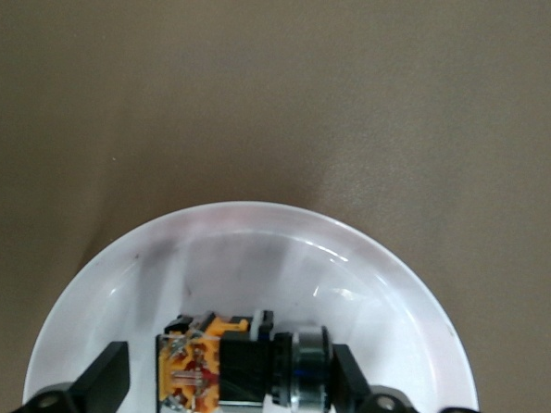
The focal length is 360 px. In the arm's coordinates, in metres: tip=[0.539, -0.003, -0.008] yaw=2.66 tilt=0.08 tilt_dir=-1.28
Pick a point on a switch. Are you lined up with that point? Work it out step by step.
Switch: pixel (237, 371)
Spot straight below the gripper: (233, 354)
Gap right in the image: about 0.006 m
Gap up in the image: about 0.006 m (measured parallel to the ground, though from here the point appears below the landing spot)
Image right, in the arm's axes = (cos(yaw), sin(yaw)) = (cos(2.66), sin(2.66)) = (-0.886, 0.463)
Image up, in the arm's axes = (-sin(yaw), cos(yaw)) = (-0.463, -0.886)
Move = gap right * image right + gap up * image up = 0.006 * (-0.886, 0.463) + 0.006 * (-0.463, -0.886) = (-0.008, -0.003) m
Target = tip + move = (0.539, -0.003) + (-0.008, -0.003) = (0.531, -0.006) m
Length of the move = sqrt((-0.008)^2 + (-0.003)^2) = 0.009 m
Lined up (within 0.02 m)? 0.009 < 0.02, so yes
